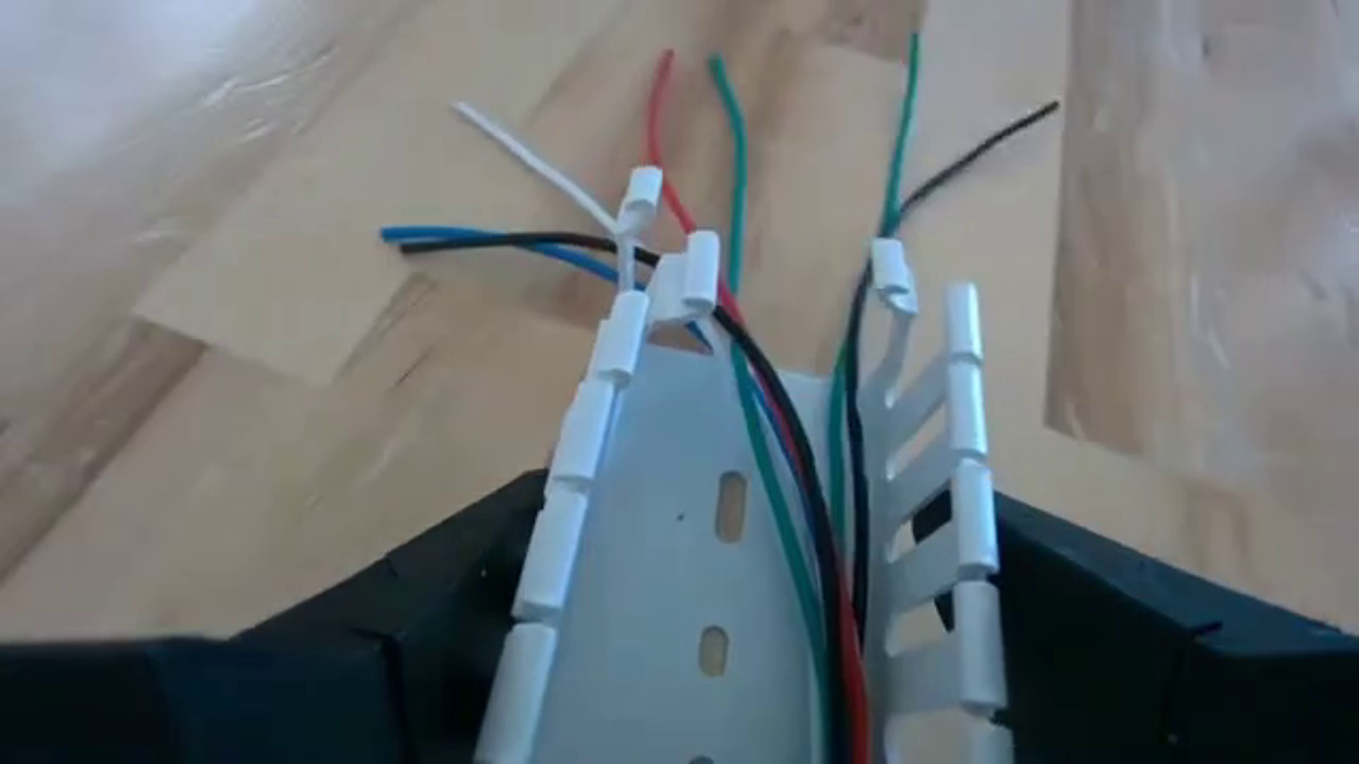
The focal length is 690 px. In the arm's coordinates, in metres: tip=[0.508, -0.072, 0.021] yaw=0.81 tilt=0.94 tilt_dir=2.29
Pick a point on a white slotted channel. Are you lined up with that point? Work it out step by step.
White slotted channel: at (701, 574)
Going straight down, the gripper lands at: (731, 542)
Error right in the picture ≈ -0.005 m
Error up in the picture ≈ -0.006 m
Picture right, in the arm's axes = (cos(yaw), sin(yaw)) = (cos(0.81), sin(0.81)) = (0.689, 0.724)
Picture up, in the arm's axes = (-sin(yaw), cos(yaw)) = (-0.724, 0.689)
Move = error right * picture right + error up * picture up = -0.005 * (0.689, 0.724) + (-0.006) * (-0.724, 0.689) = (0.001, -0.008) m
New position = tip + move = (0.508, -0.072) + (0.001, -0.008) = (0.509, -0.080) m
Length of the move = sqrt(0.001^2 + (-0.008)^2) = 0.008 m
Lined up (within 0.02 m)? 0.008 < 0.02, so yes
